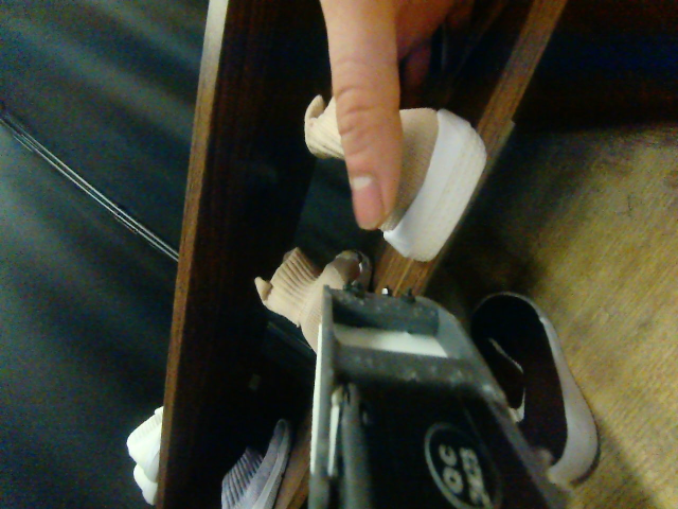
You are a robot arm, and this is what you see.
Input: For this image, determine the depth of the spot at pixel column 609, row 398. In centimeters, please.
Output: 14.8 centimeters
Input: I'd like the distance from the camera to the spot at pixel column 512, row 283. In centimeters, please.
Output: 24.7 centimeters
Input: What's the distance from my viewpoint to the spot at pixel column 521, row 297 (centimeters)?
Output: 22.9 centimeters
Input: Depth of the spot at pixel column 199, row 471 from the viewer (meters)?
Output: 0.337 meters
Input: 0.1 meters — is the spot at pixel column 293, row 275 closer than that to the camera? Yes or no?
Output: no
